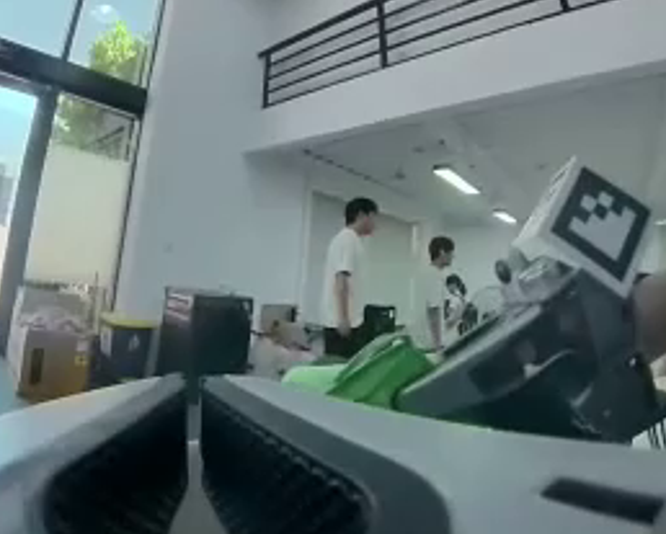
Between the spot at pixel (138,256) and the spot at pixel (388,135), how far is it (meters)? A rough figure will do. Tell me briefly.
About 2.7 m apart.
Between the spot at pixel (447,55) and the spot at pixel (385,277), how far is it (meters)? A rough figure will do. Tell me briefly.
About 4.1 m apart.
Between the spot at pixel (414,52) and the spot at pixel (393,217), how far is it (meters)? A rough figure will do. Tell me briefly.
About 3.8 m apart.
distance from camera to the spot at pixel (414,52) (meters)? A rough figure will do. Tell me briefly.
Maybe 3.1 m.
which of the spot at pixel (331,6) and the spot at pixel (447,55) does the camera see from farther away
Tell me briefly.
That's the spot at pixel (331,6).
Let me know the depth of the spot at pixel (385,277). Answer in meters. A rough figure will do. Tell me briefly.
6.5 m from the camera.
